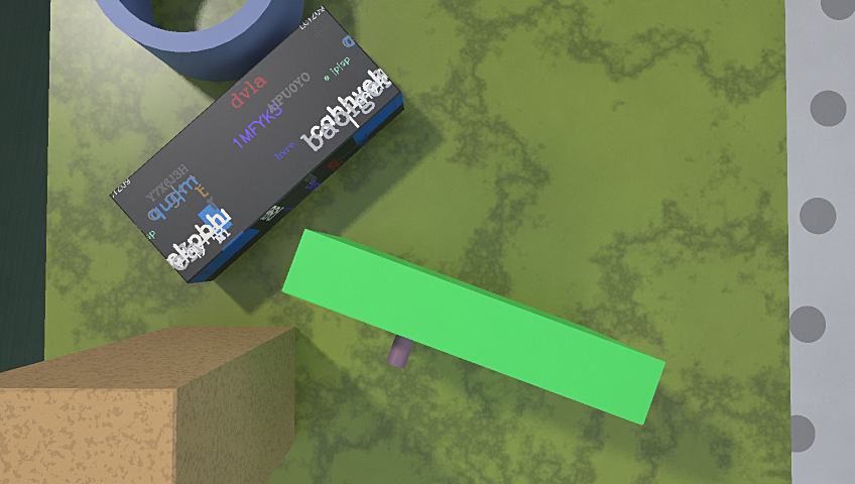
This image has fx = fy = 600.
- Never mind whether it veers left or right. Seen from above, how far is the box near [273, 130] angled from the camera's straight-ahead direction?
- 47 degrees
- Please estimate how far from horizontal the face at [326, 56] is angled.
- 0 degrees
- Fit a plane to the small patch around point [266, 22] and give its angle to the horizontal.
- 90 degrees
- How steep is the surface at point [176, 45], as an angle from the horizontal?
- 1 degree
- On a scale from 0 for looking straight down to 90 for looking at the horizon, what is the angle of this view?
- 1 degree
